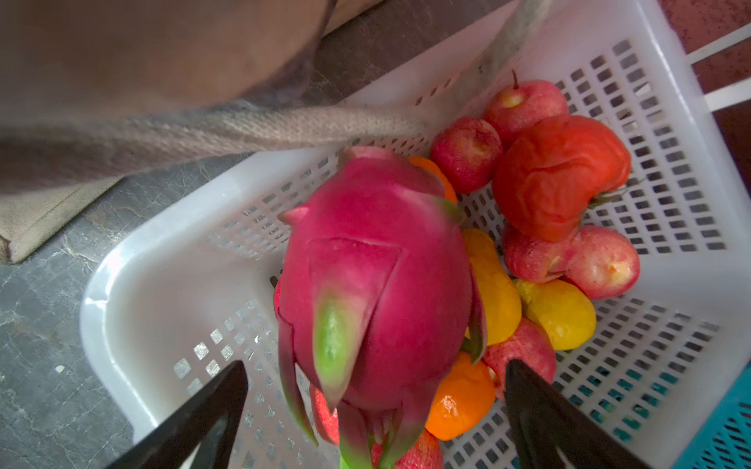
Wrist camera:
Compared with the left side of the image, does the right side show less or more of the white basket at [178, 311]? Answer: Less
If the goal is to get the white basket at [178, 311] nearer the photo's vertical midline, should I tap its left or right side? Answer: Left
